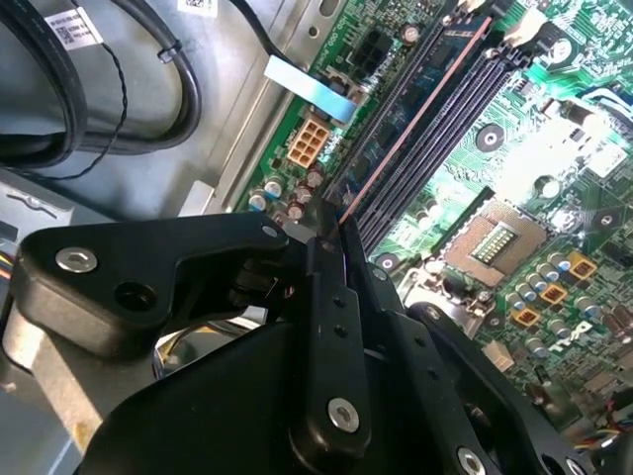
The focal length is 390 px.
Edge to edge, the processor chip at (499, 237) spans 4 centimeters.
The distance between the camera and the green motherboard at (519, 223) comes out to 19 centimeters.
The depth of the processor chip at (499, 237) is 19 centimeters.
